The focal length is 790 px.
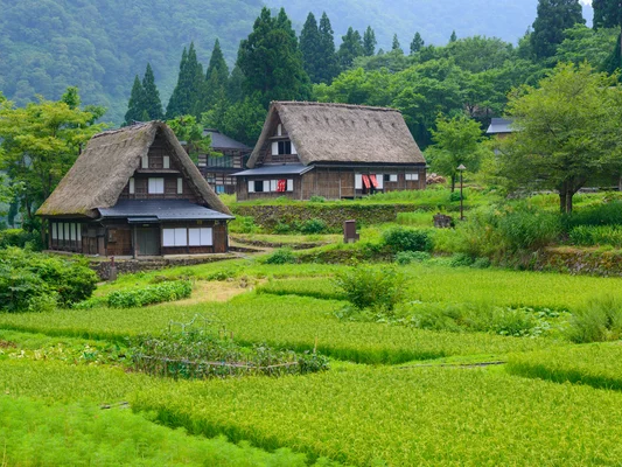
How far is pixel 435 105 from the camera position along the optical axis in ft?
201

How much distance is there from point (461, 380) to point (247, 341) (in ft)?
16.6

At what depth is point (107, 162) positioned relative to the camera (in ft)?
121

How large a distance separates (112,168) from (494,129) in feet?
97.0

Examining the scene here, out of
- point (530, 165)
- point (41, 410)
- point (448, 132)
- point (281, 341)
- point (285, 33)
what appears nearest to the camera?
point (41, 410)

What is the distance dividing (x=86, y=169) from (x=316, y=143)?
44.4ft

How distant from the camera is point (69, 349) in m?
15.8

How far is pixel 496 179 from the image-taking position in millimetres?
30188

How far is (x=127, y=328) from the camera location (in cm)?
1701

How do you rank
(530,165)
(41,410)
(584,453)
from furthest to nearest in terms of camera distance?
1. (530,165)
2. (41,410)
3. (584,453)

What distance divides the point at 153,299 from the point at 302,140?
23.5 metres

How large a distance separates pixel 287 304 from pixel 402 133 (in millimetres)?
31209

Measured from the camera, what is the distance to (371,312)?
1851cm

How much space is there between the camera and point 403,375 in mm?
11587

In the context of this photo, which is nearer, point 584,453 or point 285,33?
point 584,453

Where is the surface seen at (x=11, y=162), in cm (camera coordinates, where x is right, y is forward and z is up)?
(-1650, 4358, 388)

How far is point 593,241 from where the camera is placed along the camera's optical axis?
25.5m

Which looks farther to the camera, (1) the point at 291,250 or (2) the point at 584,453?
(1) the point at 291,250

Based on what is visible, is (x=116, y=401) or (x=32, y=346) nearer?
(x=116, y=401)

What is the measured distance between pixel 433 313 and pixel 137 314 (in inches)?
293

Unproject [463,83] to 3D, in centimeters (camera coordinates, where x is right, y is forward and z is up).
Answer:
(1217, 6330, 1194)

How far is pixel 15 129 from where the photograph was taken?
41679 mm

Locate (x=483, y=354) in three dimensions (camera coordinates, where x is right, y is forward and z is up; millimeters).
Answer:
(2935, 13512, -2052)
